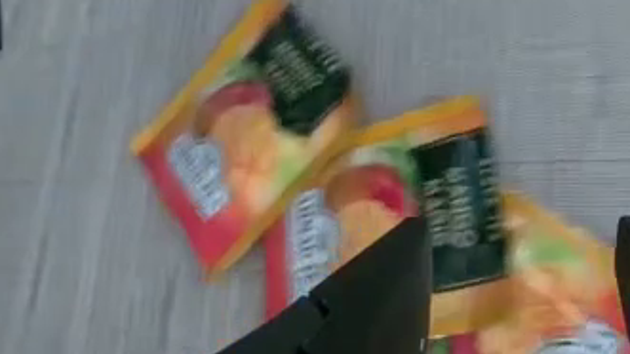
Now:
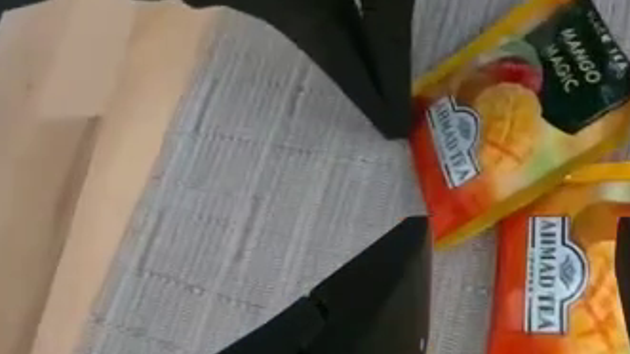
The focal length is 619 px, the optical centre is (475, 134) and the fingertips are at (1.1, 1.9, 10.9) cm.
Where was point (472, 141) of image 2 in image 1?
[219, 168]
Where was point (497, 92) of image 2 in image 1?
[231, 116]
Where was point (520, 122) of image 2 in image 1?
[259, 139]
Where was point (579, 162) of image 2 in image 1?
[322, 156]
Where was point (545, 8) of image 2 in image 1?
[257, 30]
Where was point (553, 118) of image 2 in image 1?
[287, 126]
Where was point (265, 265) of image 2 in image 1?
[57, 315]
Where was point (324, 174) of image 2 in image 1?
[97, 225]
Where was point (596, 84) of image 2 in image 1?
[319, 86]
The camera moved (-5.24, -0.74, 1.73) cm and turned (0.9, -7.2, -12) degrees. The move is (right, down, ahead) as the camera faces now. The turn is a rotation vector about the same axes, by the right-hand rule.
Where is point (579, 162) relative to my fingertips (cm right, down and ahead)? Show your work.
In image 1: (322, 156)
Lens distortion: small
Without the rotation = (322, 156) rotated by (-0.9, 7.2, 12) degrees = (400, 142)
Shift in x = 400 - 579 = -179 px
Pixels from centre = 400 - 475 = -75 px
Depth = (focal length * move right - pixels from centre * move ahead) / shift = (619 * (-5.24) - (-75) * 1.73) / (-179) = (-3243.56 - (-129.75)) / (-179) = -3113.81 / (-179) = 17.4 cm
Right of the camera = (x - centre x) * depth / focal length = (579 - 475) * 17.4 / 619 = 2.9 cm
Down from the camera = (y - centre y) * depth / focal length = (162 - 134) * 17.4 / 619 = 0.8 cm
Offset = (right, down, depth) - fingertips = (2.9, 0.8, 17.4) - (1.1, 1.9, 10.9) = (1.8, -1.1, 6.5) cm
Would closing now pinch that exact spot? no
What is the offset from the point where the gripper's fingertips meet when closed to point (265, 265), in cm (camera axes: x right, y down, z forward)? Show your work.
In image 1: (57, 315)
Lens distortion: small
Without the rotation = (57, 315) rotated by (-0.9, 7.2, 12) degrees = (134, 235)
Shift in x = 134 - 265 = -131 px
Pixels from centre = 134 - 475 = -341 px
Depth = (focal length * move right - pixels from centre * move ahead) / shift = (619 * (-5.24) - (-341) * 1.73) / (-131) = (-3243.56 - (-589.93)) / (-131) = -2653.63 / (-131) = 20.3 cm
Right of the camera = (x - centre x) * depth / focal length = (265 - 475) * 20.3 / 619 = -6.9 cm
Down from the camera = (y - centre y) * depth / focal length = (265 - 134) * 20.3 / 619 = 4.3 cm
Offset = (right, down, depth) - fingertips = (-6.9, 4.3, 20.3) - (1.1, 1.9, 10.9) = (-8.0, 2.4, 9.4) cm
Would closing now pinch that exact spot? no
